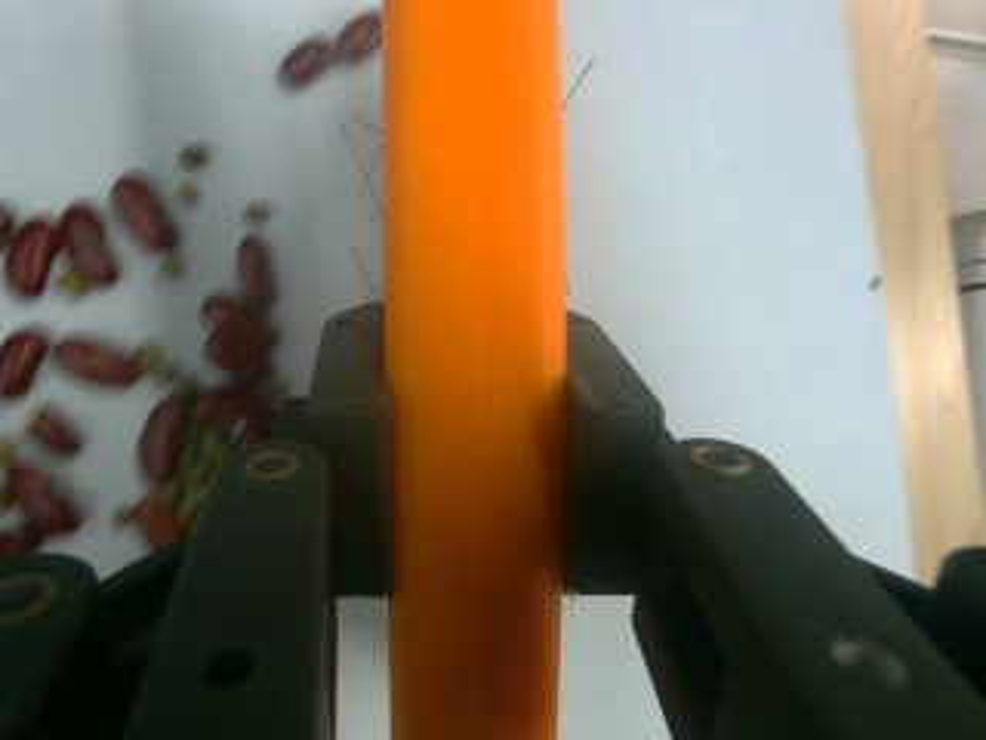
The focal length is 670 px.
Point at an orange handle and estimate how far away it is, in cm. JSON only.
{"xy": [472, 53], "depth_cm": 6.7}
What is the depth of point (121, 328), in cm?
13.5
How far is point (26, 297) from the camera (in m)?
0.127
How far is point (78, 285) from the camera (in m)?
0.130
